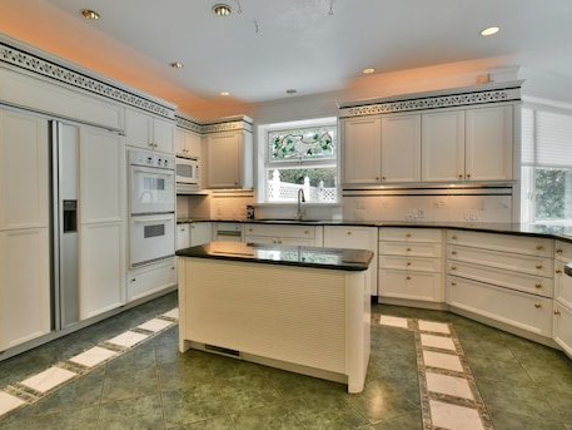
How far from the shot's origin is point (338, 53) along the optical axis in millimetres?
3293

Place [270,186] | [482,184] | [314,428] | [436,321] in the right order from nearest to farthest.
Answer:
[314,428] → [436,321] → [482,184] → [270,186]

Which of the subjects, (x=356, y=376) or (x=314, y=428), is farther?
(x=356, y=376)

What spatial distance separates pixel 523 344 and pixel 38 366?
152 inches

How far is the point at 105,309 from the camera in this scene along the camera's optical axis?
9.66 feet

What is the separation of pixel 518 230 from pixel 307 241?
6.92ft

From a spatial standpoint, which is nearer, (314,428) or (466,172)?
(314,428)

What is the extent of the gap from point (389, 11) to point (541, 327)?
2.88 m

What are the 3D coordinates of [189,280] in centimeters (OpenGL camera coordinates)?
(-76, -50, -236)

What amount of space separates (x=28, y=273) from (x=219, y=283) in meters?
1.52

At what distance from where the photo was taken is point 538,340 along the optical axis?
291 cm

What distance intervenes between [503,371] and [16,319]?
11.7 feet

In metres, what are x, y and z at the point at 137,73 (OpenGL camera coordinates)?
(-1.84, 1.73, -3.57)

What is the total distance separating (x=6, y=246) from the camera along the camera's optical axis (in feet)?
6.87

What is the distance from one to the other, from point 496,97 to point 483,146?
1.79 ft

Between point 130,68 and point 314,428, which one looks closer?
point 314,428

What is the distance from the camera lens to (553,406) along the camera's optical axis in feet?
6.61

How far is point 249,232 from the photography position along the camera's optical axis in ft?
14.4

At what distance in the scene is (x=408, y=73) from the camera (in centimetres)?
396

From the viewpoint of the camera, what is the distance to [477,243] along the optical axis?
331 cm

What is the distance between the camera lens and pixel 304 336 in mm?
2109

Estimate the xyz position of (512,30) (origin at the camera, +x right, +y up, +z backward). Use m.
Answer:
(2.03, 1.68, -3.02)

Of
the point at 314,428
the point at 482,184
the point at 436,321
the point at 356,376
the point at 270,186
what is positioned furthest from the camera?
the point at 270,186
